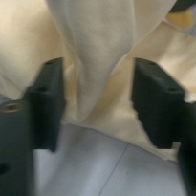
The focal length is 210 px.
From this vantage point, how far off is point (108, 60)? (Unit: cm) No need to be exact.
9 cm.
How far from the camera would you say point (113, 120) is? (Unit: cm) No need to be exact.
14 cm.
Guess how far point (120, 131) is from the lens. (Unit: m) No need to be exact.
0.14 m.
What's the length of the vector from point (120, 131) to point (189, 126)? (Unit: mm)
74 mm.
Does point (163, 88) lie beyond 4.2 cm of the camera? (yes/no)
Yes.
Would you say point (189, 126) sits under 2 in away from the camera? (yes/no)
No.
